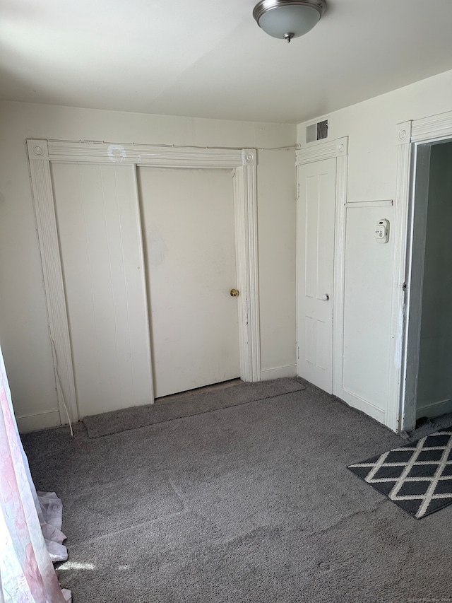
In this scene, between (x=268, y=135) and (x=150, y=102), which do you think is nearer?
(x=150, y=102)

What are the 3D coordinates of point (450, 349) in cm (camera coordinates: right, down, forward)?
(179, 38, 333)

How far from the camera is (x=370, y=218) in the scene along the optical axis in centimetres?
302

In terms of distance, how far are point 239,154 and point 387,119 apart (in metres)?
1.21

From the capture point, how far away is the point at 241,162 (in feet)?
11.7

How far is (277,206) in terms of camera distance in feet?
12.2

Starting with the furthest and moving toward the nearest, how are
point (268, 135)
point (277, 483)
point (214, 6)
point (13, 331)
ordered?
point (268, 135) > point (13, 331) > point (277, 483) > point (214, 6)

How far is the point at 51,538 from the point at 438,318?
2.93 m

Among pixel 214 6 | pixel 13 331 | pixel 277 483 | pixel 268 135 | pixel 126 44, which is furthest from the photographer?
pixel 268 135

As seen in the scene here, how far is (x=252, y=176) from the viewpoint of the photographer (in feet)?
11.8

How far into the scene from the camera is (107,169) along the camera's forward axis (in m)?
3.14

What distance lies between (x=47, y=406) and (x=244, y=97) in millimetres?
2649

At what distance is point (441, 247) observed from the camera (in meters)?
3.09

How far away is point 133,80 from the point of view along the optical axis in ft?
7.86

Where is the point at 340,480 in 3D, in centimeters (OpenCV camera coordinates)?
(68, 106, 248)

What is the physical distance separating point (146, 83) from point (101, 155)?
31.5 inches

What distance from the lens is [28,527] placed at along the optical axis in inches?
64.5

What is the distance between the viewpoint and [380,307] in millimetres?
3037

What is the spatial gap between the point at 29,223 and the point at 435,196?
2.88 metres

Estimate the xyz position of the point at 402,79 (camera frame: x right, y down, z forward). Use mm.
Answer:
(1056, -1329, 2508)

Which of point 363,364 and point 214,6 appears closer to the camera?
point 214,6

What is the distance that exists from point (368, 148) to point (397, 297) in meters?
1.08
